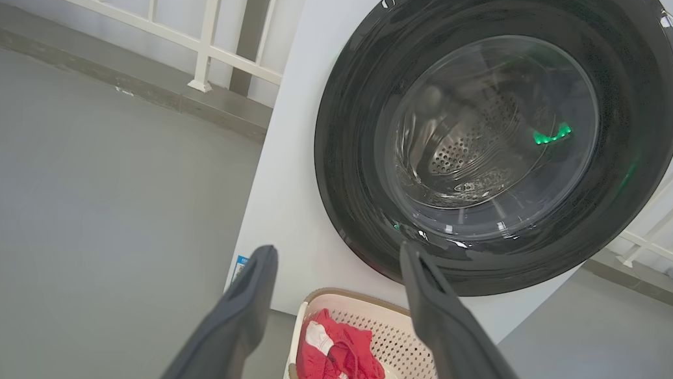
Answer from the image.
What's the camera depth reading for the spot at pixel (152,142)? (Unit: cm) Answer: 92.1 cm.
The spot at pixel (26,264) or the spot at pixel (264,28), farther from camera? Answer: The spot at pixel (264,28).
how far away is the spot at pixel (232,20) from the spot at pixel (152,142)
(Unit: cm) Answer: 47.9 cm.
